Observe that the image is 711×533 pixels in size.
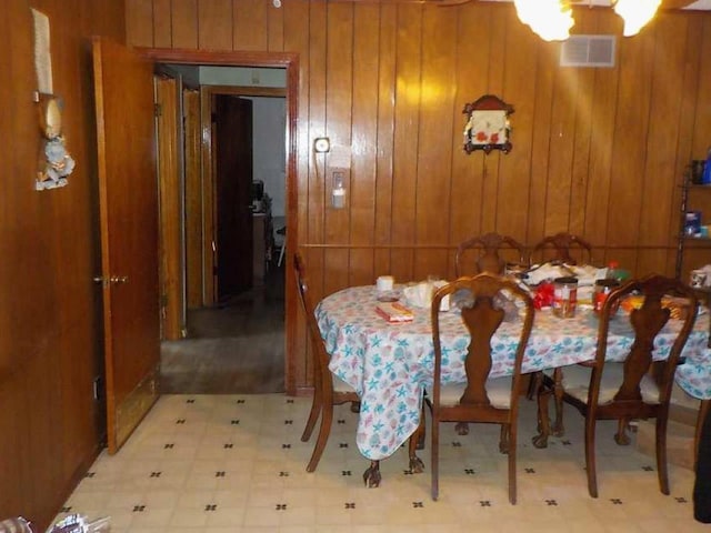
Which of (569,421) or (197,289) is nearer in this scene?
(569,421)

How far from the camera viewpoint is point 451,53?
4035 millimetres

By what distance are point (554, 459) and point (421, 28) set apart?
8.27 ft

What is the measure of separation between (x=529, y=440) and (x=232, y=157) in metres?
4.44

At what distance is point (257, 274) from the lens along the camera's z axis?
25.8 feet

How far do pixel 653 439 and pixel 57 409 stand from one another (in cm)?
281

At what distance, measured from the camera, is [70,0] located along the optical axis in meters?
2.92

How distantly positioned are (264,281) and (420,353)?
17.1 ft

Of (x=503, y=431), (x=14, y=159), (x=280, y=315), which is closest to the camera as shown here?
(x=14, y=159)

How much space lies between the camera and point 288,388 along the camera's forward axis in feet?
13.9

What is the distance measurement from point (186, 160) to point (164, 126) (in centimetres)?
99

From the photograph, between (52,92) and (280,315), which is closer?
(52,92)

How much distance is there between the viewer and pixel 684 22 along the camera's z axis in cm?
411

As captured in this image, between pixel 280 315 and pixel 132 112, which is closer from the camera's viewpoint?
pixel 132 112

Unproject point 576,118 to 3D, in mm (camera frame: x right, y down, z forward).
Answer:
(1362, -916, 4180)

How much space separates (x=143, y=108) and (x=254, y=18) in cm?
84

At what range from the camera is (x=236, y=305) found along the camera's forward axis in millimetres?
6602

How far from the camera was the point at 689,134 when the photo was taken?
4242 millimetres

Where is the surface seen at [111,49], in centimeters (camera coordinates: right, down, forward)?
(-114, -102, 317)

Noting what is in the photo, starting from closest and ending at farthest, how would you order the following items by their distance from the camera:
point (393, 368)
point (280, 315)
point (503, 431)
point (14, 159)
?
point (14, 159) → point (393, 368) → point (503, 431) → point (280, 315)

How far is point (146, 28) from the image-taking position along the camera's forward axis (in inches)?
153

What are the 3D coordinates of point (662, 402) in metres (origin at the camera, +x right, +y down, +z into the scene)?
(1.38, 0.61, 3.04)

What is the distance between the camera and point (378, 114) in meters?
4.06
